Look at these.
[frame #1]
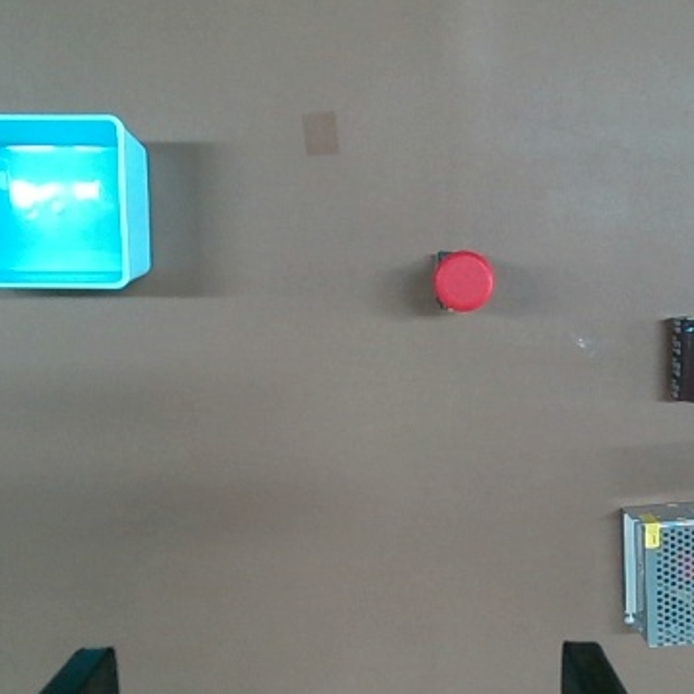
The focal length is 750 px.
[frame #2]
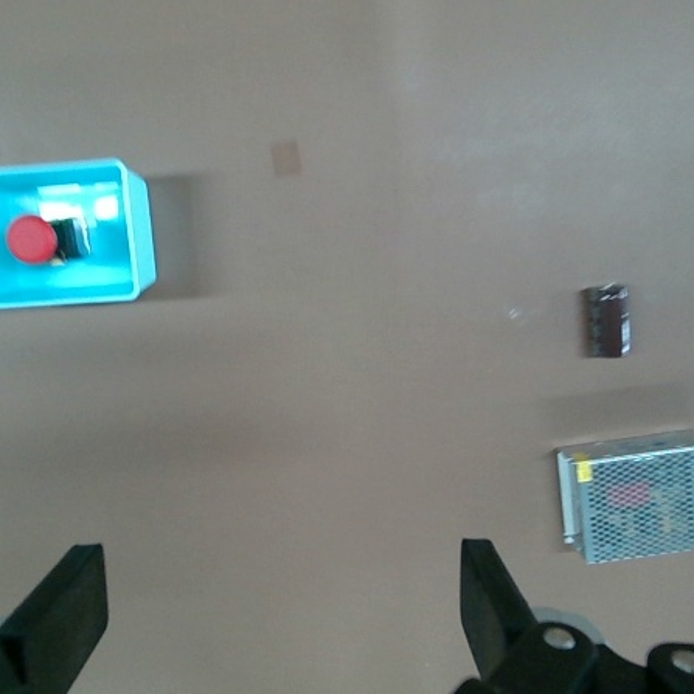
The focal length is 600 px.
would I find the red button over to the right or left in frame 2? left
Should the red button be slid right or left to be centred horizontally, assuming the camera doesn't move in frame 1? left
